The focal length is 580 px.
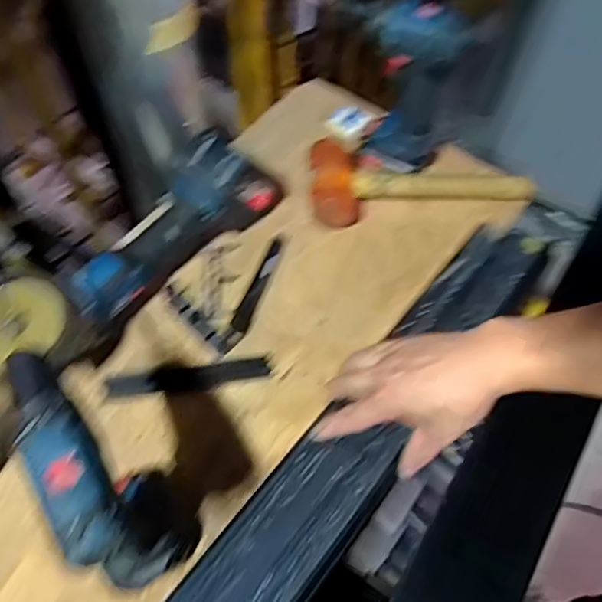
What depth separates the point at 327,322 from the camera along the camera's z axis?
0.656 m

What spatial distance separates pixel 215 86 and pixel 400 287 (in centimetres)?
101.5

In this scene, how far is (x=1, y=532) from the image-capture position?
1.663 ft

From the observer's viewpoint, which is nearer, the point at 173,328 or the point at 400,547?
the point at 173,328

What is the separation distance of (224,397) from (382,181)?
0.332m

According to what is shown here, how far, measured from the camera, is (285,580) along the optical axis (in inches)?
18.52

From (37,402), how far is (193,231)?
30.2 cm

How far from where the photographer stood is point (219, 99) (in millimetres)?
1516

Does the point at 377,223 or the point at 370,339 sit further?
the point at 377,223

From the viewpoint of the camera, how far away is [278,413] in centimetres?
59.2

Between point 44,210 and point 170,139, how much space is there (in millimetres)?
880

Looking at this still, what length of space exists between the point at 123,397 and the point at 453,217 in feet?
1.473

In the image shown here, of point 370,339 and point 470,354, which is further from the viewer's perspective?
point 370,339

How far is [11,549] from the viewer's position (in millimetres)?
501

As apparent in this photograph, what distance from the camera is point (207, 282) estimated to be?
26.17 inches

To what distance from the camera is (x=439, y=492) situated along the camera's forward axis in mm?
971

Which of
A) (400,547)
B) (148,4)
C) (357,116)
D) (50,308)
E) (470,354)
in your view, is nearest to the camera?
(470,354)

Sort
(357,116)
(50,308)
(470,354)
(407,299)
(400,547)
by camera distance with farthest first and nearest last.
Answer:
(400,547) → (357,116) → (407,299) → (50,308) → (470,354)

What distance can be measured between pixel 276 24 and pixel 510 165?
1.554 meters

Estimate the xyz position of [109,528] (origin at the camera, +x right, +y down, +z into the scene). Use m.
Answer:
(-0.110, 0.132, 0.333)

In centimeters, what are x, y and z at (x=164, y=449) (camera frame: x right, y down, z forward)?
(-13.4, 14.6, 56.6)

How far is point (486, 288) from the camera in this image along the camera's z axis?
2.000 ft

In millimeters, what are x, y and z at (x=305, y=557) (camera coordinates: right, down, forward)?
(4, 214, 480)
